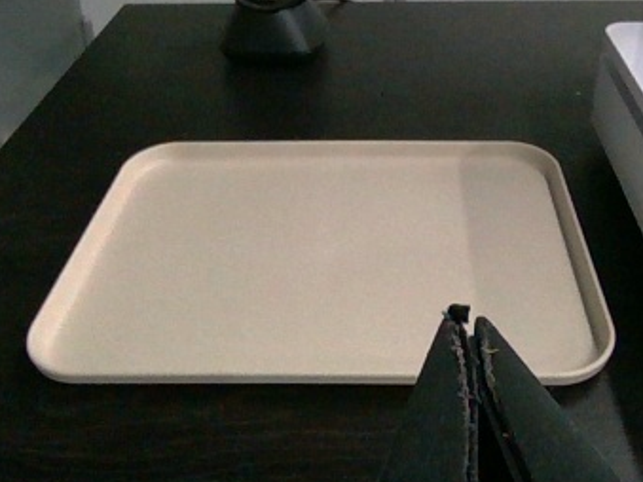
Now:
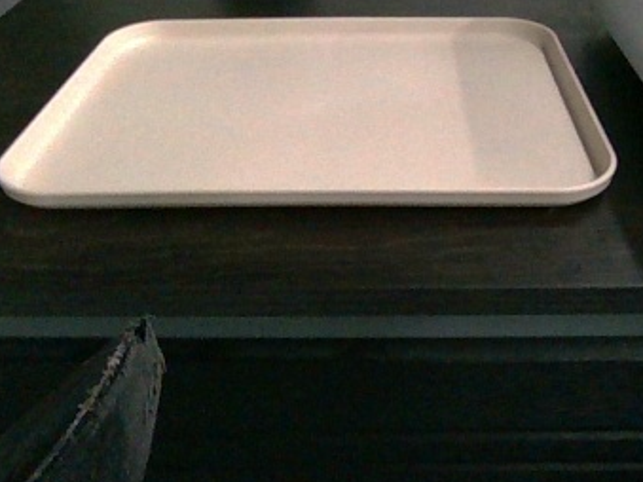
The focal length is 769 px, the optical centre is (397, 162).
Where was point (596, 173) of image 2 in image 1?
[596, 349]
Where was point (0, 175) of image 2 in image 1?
[31, 347]
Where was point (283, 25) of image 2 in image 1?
[295, 146]
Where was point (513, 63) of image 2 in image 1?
[517, 196]
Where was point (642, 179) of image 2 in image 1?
[640, 344]
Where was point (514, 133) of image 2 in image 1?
[519, 290]
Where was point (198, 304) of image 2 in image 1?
out of view
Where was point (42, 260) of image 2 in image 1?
[74, 446]
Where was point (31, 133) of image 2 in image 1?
[57, 293]
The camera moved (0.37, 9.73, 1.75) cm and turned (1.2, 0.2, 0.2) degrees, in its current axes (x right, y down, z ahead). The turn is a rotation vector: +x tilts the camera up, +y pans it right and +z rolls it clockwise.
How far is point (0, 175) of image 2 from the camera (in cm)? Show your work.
Match in image 1: (31, 347)
Lens distortion: small
Corrected for the turn = (31, 347) rotated by (-1.2, -0.2, -0.2) degrees = (26, 366)
Disparity in y = 366 - 175 = 191 px
Pixels from centre = 366 - 162 = 204 px
Depth = (focal length * move down - pixels from centre * move ahead) / disparity = (769 * 9.73 - 204 * 1.75) / 191 = (7482.37 - 357) / 191 = 7125.37 / 191 = 37.3 cm
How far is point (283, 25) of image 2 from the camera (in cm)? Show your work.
Match in image 1: (295, 146)
Lens distortion: small
Corrected for the turn = (295, 146) rotated by (-1.2, -0.2, -0.2) degrees = (292, 162)
Disparity in y = 162 - 25 = 137 px
Pixels from centre = 162 - 162 = 0 px
Depth = (focal length * move down - pixels from centre * move ahead) / disparity = (769 * 9.73 - 0 * 1.75) / 137 = (7482.37 - 0) / 137 = 7482.37 / 137 = 54.6 cm
